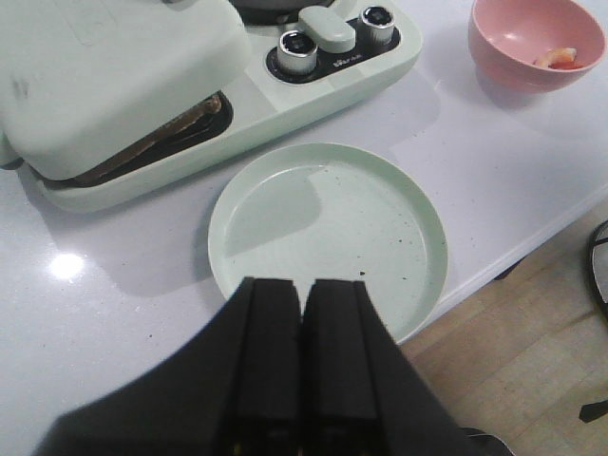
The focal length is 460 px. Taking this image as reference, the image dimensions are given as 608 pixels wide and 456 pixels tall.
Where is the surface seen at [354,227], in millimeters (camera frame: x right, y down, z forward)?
(41, 17, 383)

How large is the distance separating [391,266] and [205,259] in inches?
5.72

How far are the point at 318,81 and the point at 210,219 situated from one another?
14.7cm

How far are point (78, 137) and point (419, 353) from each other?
1.05 metres

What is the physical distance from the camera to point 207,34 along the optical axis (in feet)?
0.97

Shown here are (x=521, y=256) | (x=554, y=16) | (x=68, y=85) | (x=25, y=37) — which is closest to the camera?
(x=68, y=85)

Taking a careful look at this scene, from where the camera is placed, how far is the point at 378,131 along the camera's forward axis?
1.467 feet

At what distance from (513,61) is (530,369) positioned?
3.206 feet

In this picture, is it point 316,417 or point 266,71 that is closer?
point 316,417

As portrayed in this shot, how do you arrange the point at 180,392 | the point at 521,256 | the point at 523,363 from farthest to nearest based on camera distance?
the point at 523,363 → the point at 521,256 → the point at 180,392

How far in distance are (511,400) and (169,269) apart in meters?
1.05

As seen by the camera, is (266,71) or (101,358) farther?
(266,71)

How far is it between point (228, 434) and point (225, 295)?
259mm

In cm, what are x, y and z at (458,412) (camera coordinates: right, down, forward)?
(35.6, 47.8, 108.9)

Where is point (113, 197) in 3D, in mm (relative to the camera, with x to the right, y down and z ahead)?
(-136, -7, 332)

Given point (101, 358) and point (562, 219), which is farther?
point (562, 219)

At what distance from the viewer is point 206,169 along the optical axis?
404 millimetres

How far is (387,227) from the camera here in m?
0.39

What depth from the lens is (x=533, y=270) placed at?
4.293ft

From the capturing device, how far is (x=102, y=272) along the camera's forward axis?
1.139 feet

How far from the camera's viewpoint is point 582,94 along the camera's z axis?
501mm

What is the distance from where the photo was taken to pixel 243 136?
0.36 m

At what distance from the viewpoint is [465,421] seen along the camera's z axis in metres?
1.08
